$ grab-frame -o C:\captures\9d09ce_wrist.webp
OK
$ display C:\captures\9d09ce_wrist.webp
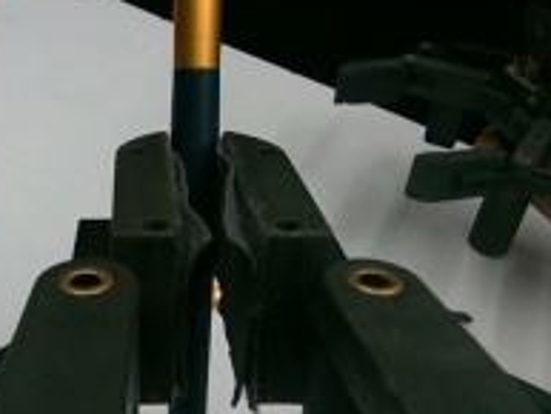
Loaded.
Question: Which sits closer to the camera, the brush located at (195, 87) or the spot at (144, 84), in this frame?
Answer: the brush located at (195, 87)

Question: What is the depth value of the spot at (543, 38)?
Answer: 344 millimeters

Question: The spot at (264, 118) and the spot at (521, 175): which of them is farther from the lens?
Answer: the spot at (264, 118)

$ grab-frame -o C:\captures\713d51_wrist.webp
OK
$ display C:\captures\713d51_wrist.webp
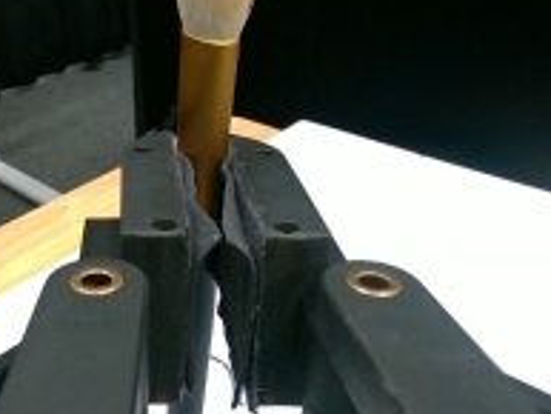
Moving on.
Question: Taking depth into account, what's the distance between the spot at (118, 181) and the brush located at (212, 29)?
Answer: 482 millimeters

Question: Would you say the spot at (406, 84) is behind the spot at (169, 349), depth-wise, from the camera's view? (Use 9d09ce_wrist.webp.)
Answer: yes

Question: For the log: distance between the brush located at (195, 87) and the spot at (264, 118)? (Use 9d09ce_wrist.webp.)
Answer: 350 millimeters

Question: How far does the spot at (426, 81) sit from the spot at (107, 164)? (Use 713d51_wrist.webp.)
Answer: 1119 millimeters

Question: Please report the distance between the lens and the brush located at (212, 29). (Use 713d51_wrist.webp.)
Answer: 102 millimeters

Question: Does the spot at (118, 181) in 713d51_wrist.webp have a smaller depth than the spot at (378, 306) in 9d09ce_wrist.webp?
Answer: no

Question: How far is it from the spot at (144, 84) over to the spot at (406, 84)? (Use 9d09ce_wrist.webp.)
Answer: 184 millimeters

